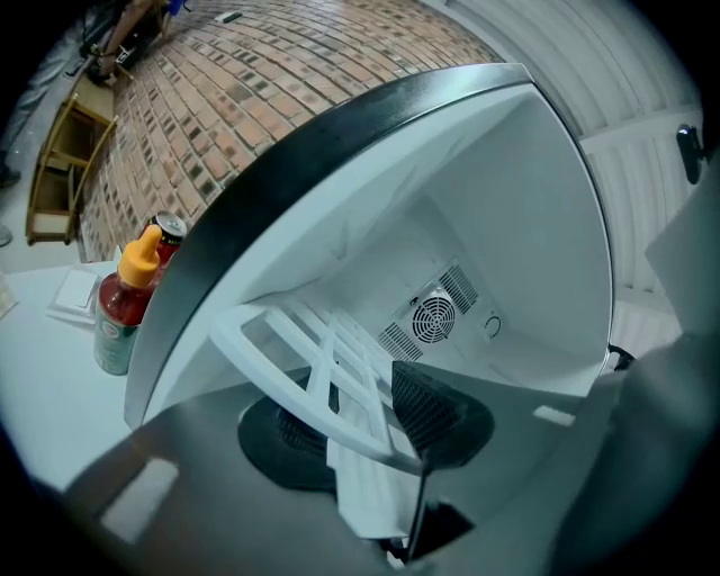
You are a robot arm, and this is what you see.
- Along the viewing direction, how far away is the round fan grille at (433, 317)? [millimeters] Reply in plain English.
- The round fan grille at (433, 317) lies at roughly 266mm from the camera.
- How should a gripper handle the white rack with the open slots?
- Hold it firmly by one of its bars and move it slowly so it doesn't knock against the white walls around it.
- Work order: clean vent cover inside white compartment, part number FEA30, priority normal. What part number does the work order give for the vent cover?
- The work order gives the part number FEA30.
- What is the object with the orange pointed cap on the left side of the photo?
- It is a squeeze bottle of red sauce.
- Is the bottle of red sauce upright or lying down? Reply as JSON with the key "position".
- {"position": "upright"}
